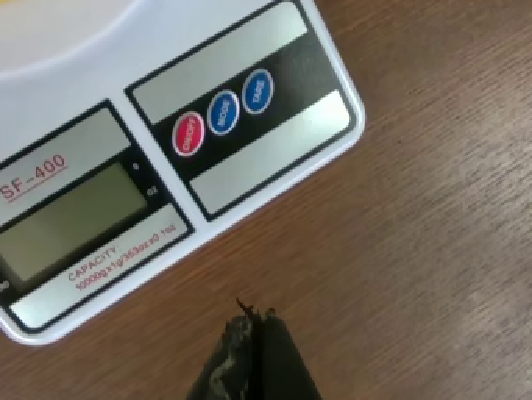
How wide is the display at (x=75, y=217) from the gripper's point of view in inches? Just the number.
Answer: 0.7
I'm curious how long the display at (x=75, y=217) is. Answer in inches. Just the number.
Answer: 2.0
